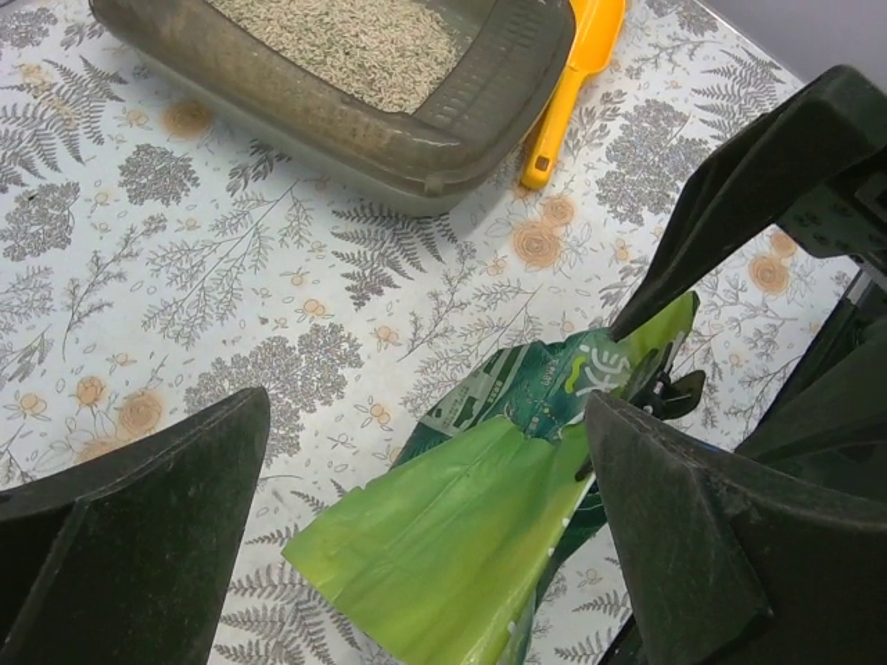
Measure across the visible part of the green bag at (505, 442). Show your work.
Physical size ≈ 11.9 cm
Endpoints: (455, 389), (591, 535)
Apparent size = √((591 − 455)² + (535 − 389)²) = 200 px
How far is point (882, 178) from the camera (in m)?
0.17
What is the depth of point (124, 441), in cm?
37.1
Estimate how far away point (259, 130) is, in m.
0.42
